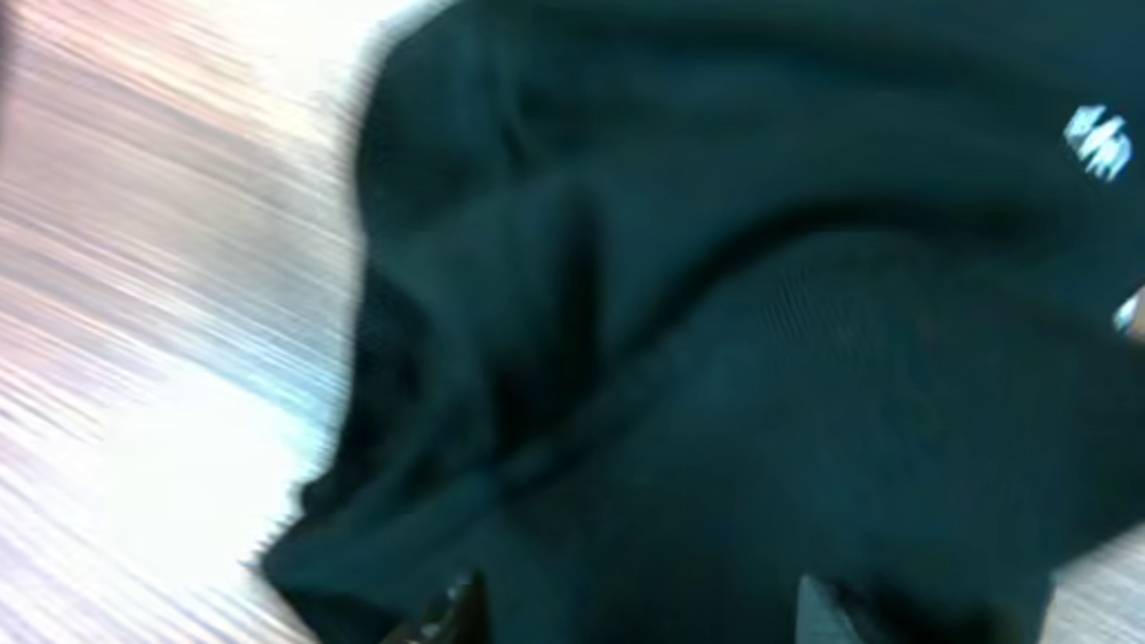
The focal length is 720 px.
The small white printed logo is the target. Which way does the black cloth @ (760,259) have to move in the image to reach it, right or left?
1. left
2. right
Answer:
2.
Does the small white printed logo measure wider than 2.5cm?
1. No
2. Yes
Answer:
1.
Given the black cloth @ (760,259), is the small white printed logo down or up from it in the picture?
1. up
2. down
Answer:
1.
